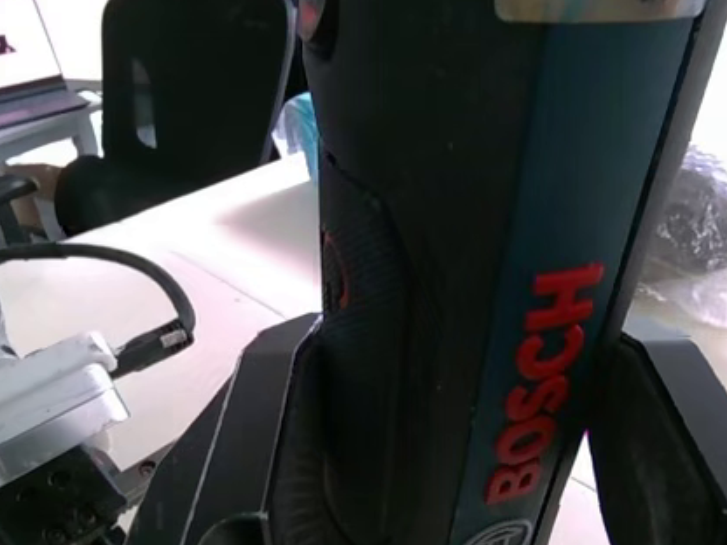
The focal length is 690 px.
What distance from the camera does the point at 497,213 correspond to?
0.061 m

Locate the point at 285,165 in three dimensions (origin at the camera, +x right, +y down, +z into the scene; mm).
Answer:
(-94, -131, 850)

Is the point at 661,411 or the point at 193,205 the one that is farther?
the point at 193,205

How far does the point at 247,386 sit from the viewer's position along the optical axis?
0.074 m

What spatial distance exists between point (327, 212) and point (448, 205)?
0.051ft

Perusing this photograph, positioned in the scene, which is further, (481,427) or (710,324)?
(710,324)

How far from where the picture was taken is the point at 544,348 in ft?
0.227

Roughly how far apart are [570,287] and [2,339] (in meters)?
0.245

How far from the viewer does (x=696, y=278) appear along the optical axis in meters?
0.463

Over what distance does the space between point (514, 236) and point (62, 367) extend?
182 mm

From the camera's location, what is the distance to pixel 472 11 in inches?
2.19

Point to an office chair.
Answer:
(196, 13)

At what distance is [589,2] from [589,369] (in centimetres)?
3.8

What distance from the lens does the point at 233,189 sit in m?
0.809

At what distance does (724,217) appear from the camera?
0.451m

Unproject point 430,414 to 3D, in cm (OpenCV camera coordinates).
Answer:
(0.7, 1.6, 7.4)

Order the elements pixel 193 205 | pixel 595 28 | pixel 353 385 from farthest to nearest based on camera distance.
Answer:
pixel 193 205, pixel 353 385, pixel 595 28

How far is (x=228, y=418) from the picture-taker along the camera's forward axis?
70 millimetres
